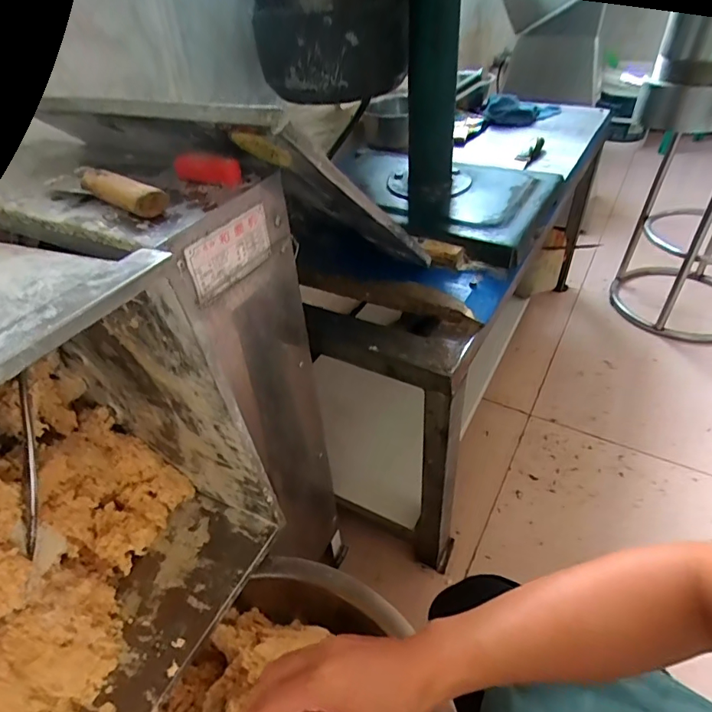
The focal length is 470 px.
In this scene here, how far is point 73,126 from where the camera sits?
0.568m

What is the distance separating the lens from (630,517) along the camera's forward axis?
927mm

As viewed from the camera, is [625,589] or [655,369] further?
[655,369]

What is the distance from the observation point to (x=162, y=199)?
0.382 m

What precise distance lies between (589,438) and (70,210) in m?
1.053

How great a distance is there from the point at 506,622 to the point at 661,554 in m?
0.131

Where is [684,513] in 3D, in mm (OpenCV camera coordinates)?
(642, 308, 929)

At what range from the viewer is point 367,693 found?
0.354m

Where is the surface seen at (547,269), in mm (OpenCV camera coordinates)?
(478, -218, 1189)

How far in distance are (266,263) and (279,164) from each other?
0.092 metres

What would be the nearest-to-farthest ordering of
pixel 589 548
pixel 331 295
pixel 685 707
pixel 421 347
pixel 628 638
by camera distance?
1. pixel 628 638
2. pixel 685 707
3. pixel 421 347
4. pixel 331 295
5. pixel 589 548

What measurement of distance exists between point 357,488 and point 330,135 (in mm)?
840

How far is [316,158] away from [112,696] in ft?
1.576

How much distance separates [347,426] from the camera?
2.933 feet

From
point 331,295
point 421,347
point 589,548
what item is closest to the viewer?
point 421,347

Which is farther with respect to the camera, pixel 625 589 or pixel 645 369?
pixel 645 369

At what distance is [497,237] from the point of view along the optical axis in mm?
684

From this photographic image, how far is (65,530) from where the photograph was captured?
43.8 centimetres

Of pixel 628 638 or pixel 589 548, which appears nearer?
pixel 628 638

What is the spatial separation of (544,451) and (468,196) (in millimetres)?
594

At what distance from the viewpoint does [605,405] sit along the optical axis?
44.89 inches

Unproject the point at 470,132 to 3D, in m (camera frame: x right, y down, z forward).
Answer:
(0.280, -0.548, 1.162)

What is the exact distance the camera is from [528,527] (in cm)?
91.8
